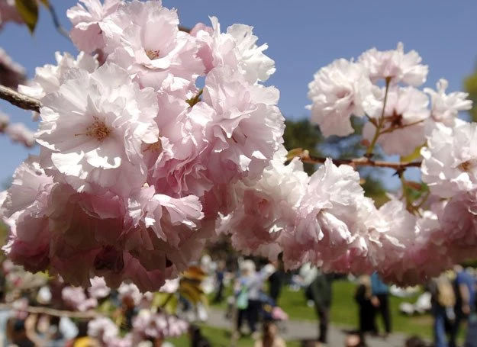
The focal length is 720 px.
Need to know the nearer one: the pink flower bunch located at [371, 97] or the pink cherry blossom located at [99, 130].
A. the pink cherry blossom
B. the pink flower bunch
A
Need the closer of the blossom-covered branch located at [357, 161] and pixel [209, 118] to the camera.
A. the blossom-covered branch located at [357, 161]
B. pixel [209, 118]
B
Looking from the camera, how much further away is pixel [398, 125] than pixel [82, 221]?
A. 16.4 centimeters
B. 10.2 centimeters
A
